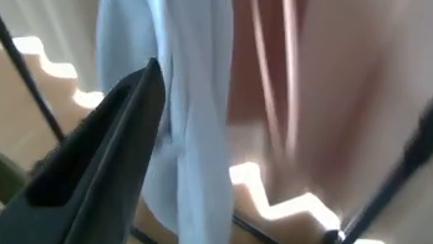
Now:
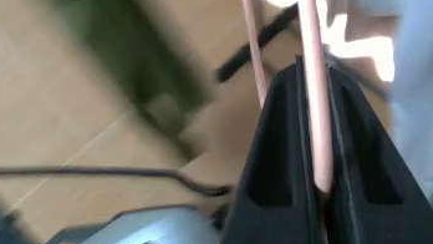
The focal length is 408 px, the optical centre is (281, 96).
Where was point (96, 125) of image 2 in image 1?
out of view
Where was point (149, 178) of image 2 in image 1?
out of view
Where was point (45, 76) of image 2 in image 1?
out of view
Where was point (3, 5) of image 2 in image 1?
out of view
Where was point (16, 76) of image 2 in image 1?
out of view
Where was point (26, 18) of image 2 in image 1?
out of view
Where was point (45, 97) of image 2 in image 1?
out of view
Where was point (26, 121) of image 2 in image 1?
out of view
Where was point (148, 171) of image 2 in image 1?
out of view
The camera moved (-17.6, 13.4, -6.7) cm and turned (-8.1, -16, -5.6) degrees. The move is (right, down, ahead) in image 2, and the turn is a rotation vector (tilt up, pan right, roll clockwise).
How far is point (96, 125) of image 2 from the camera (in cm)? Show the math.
In image 1: out of view, so can't triangulate
Depth ≈ 118.4 cm
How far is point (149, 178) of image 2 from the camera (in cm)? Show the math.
In image 1: out of view, so can't triangulate
Depth ≈ 109.8 cm
